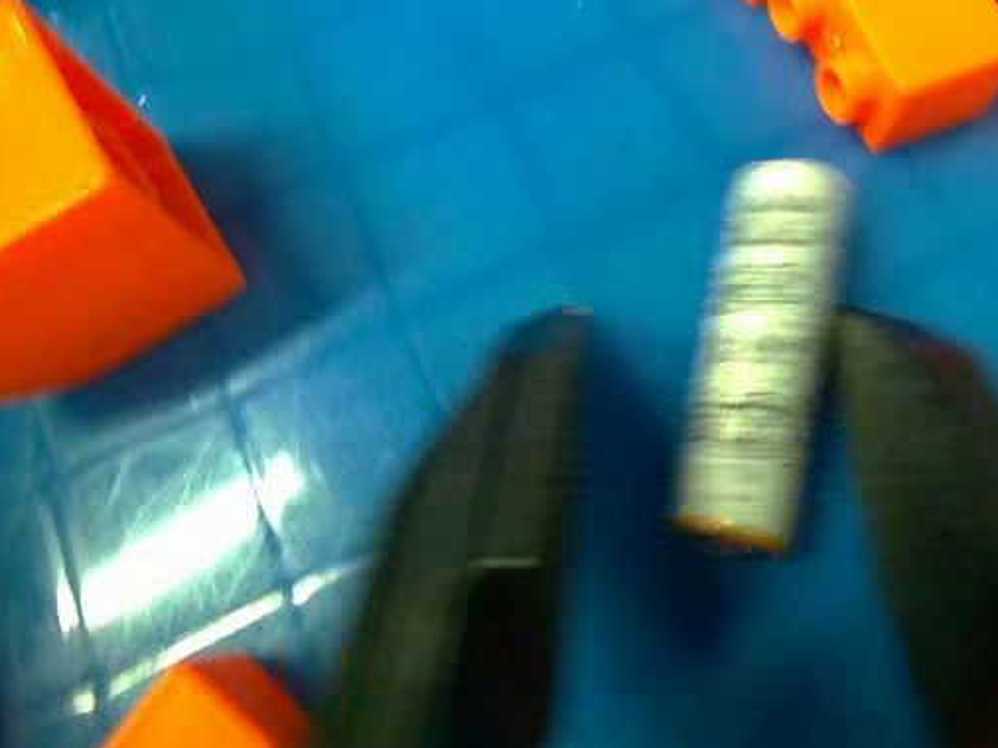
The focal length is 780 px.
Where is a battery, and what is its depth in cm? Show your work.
Position in the image: (762, 350)
Endpoints: (729, 543), (796, 158)
Size in the image = sqrt((796 - 729)^2 + (543 - 158)^2) = 391 px
Real size ≈ 5.2 cm
Distance from the camera = focal length * real size / size in the image = 780 * 5.2 / 391 = 10.4 cm
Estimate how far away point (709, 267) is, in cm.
11.3
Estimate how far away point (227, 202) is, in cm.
12.0
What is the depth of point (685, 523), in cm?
9.3
